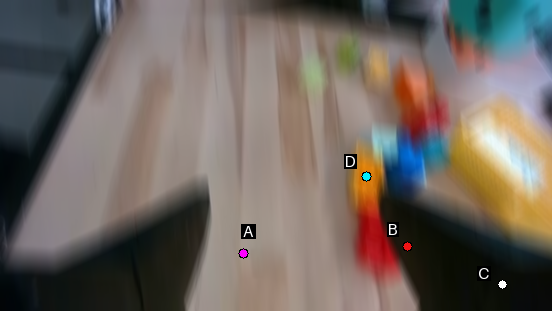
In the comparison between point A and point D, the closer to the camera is point A.
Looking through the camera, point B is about 9.7 centimeters away.
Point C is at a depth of 6.1 centimeters.
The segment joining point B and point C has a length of 3.6 centimeters.
